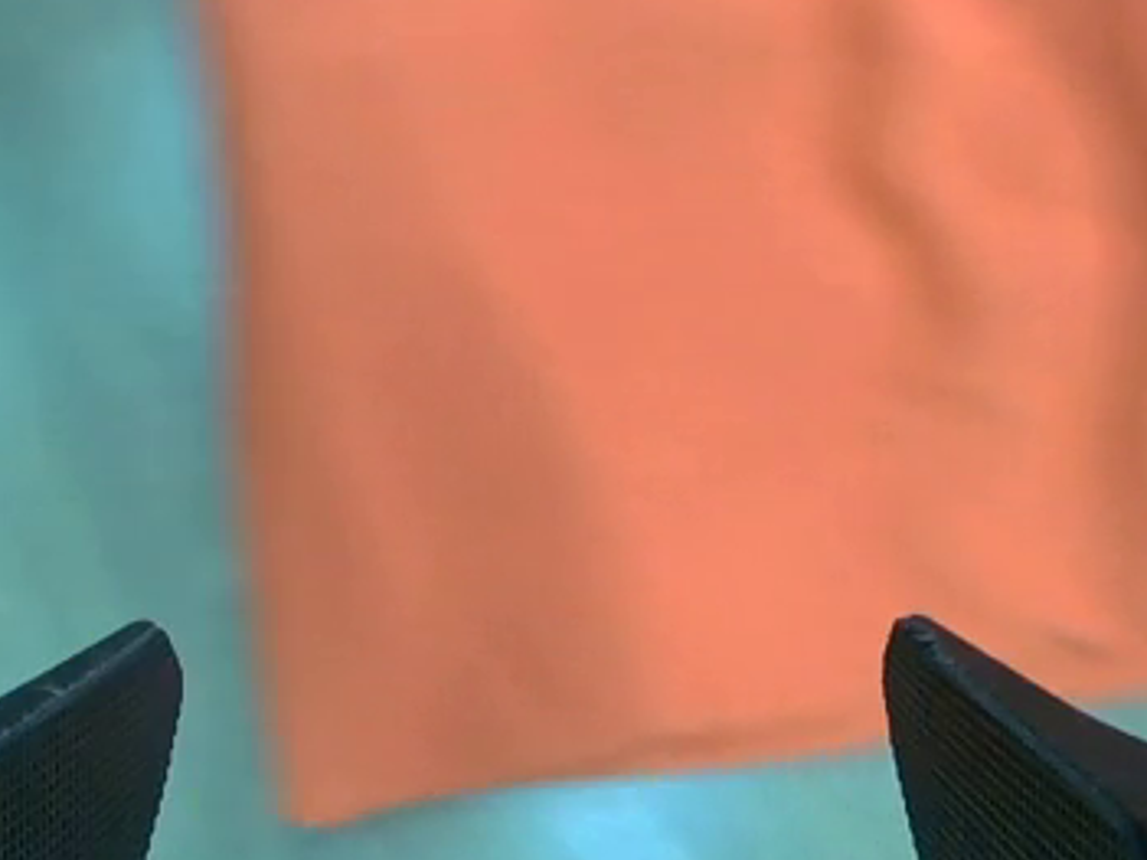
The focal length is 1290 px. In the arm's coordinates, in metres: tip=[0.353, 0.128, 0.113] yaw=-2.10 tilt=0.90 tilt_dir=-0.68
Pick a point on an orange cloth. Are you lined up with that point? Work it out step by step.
Orange cloth: at (981, 161)
Where the gripper would land, going straight down: (446, 593)
Offset right in the picture ≈ 0.109 m
Offset up in the picture ≈ 0.086 m
Picture right, in the arm's axes = (cos(yaw), sin(yaw)) = (cos(-2.10), sin(-2.10)) = (-0.505, -0.863)
Picture up, in the arm's axes = (-sin(yaw), cos(yaw)) = (0.863, -0.505)
Move = offset right * picture right + offset up * picture up = 0.109 * (-0.505, -0.863) + 0.086 * (0.863, -0.505) = (0.019, -0.137) m
New position = tip + move = (0.353, 0.128) + (0.019, -0.137) = (0.372, -0.009) m
Length of the move = sqrt(0.019^2 + (-0.137)^2) = 0.138 m
Lined up (within 0.02 m)? 0.138 >= 0.02, so no
